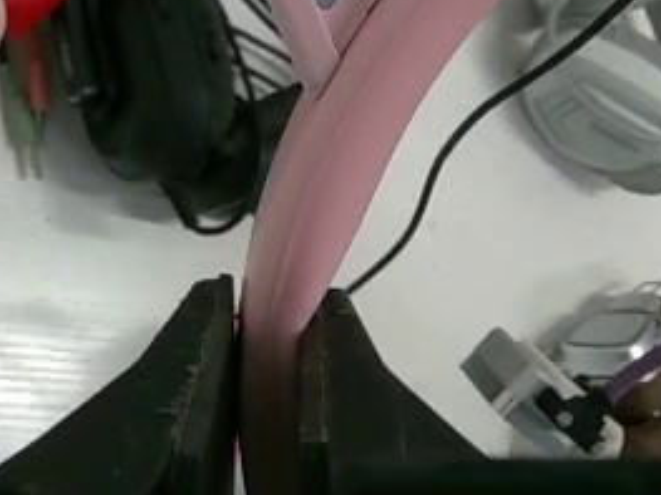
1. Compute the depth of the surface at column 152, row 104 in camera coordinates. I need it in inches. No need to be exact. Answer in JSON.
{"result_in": 14}
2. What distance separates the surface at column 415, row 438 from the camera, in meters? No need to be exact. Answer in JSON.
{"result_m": 0.09}
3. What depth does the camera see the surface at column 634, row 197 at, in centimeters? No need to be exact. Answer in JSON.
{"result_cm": 74}
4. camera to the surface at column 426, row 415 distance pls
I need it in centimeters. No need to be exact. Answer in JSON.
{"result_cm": 9}
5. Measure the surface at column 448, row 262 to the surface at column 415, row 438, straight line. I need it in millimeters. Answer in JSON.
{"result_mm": 492}
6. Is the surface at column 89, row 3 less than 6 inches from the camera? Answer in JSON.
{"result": false}
